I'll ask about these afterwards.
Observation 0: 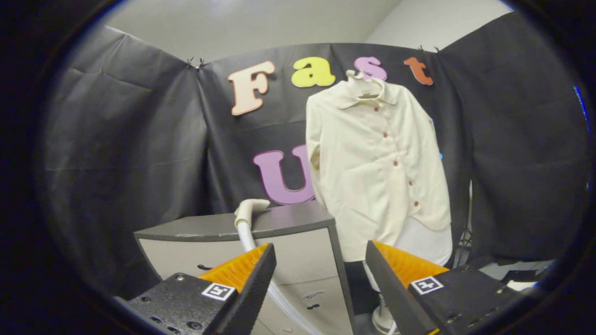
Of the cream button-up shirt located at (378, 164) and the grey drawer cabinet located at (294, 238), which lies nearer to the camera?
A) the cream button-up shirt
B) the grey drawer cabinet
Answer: B) the grey drawer cabinet
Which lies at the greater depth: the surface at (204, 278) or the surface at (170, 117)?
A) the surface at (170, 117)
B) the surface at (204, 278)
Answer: A) the surface at (170, 117)
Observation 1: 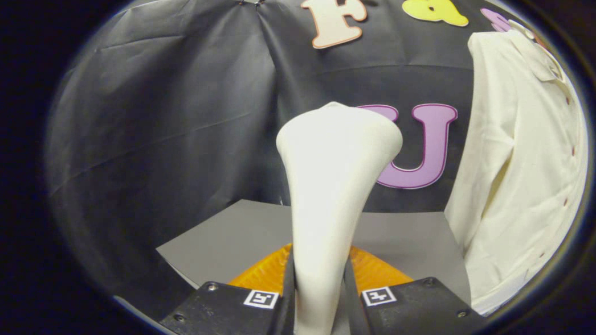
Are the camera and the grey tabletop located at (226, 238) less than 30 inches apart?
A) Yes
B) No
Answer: A) Yes
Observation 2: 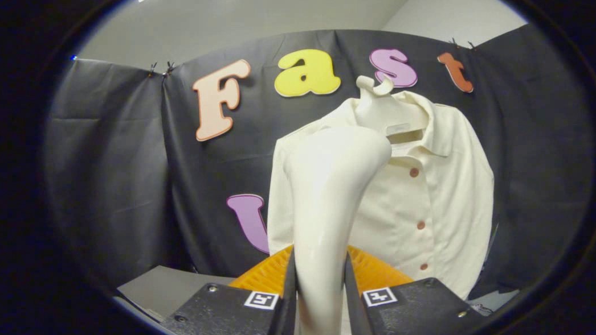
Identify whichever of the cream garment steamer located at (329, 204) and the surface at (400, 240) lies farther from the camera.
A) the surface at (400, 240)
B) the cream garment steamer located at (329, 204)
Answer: A) the surface at (400, 240)
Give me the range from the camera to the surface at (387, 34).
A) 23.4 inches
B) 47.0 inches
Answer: A) 23.4 inches
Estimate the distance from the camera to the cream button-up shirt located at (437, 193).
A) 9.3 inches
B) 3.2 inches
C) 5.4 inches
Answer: A) 9.3 inches
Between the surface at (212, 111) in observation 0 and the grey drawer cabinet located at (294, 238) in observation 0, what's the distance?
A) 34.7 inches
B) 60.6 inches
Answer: A) 34.7 inches
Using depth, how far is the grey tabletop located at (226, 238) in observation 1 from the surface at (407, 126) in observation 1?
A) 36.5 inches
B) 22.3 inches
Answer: B) 22.3 inches
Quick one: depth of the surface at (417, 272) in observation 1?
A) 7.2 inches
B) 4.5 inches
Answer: A) 7.2 inches
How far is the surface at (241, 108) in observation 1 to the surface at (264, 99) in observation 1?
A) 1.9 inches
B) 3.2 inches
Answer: B) 3.2 inches
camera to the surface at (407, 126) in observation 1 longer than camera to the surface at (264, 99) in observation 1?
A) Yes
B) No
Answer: B) No
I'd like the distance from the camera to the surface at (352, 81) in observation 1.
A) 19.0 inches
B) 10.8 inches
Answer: A) 19.0 inches
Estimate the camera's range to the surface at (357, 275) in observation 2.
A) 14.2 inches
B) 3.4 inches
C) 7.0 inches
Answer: B) 3.4 inches
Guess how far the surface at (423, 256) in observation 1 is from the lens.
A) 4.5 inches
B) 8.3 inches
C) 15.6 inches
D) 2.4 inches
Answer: B) 8.3 inches
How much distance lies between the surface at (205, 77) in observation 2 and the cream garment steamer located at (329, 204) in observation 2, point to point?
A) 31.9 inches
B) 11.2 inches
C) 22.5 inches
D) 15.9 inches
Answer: A) 31.9 inches
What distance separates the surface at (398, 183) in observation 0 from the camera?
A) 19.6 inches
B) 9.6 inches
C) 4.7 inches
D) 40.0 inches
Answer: A) 19.6 inches
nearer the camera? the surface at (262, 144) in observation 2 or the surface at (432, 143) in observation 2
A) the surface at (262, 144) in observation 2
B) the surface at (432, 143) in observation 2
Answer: B) the surface at (432, 143) in observation 2
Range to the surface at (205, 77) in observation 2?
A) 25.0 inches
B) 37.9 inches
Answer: A) 25.0 inches
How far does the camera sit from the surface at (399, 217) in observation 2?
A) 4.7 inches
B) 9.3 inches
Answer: B) 9.3 inches
